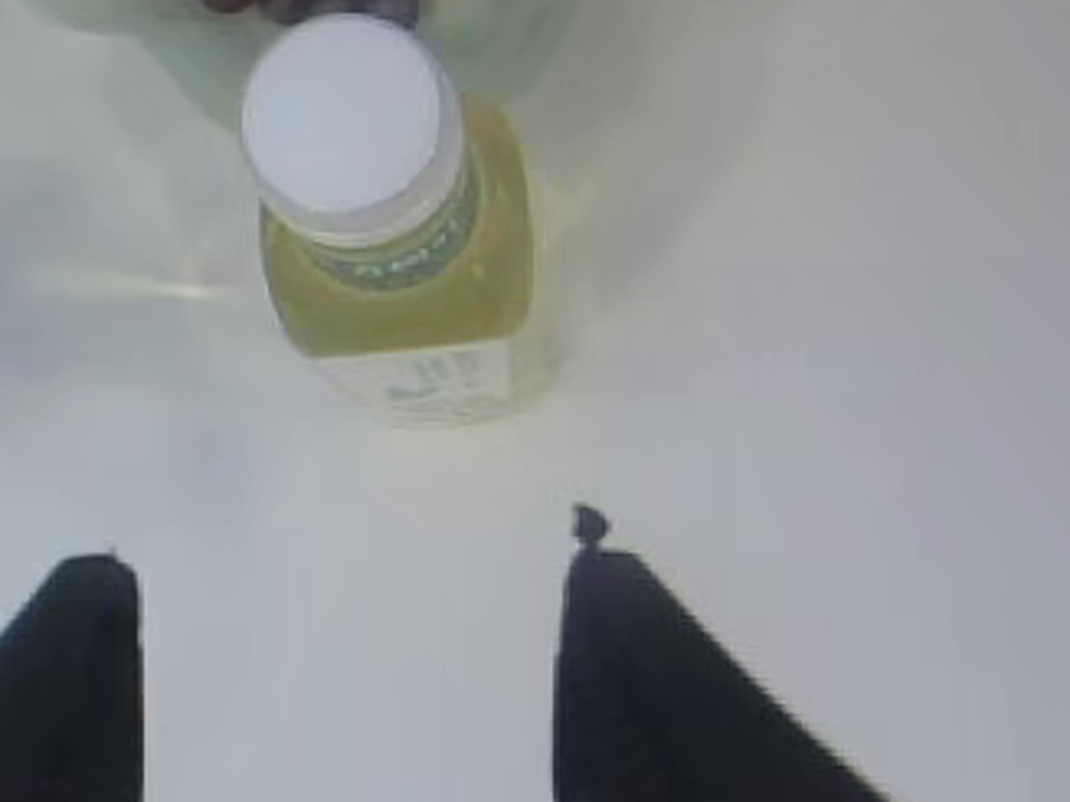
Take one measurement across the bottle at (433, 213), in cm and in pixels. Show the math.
Real size ≈ 5.9 cm
Opposite edges: (263, 241), (527, 198)
Size in the image = √((527 − 263)² + (241 − 198)²) = 267 px
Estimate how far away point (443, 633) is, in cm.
46.3
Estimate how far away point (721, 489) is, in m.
0.459
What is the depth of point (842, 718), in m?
0.439
